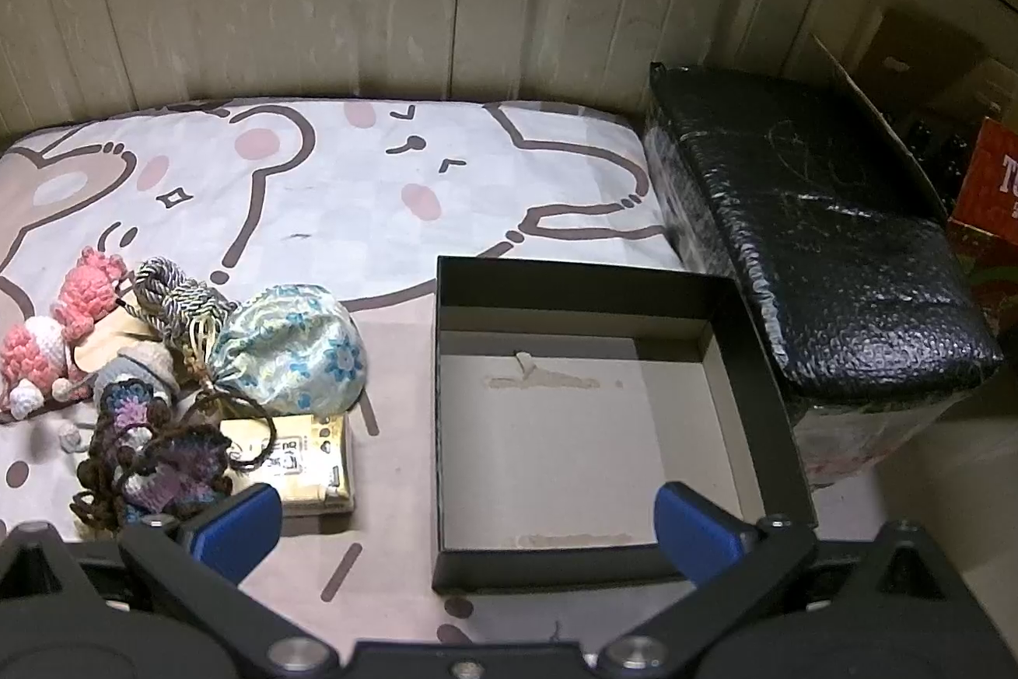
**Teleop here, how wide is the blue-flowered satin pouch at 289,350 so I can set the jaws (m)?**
0.094 metres

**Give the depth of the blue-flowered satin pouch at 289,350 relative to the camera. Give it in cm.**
33.6 centimetres

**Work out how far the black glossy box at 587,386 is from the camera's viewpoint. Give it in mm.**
377 millimetres

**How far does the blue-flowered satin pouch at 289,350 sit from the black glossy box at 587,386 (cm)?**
19.1 centimetres

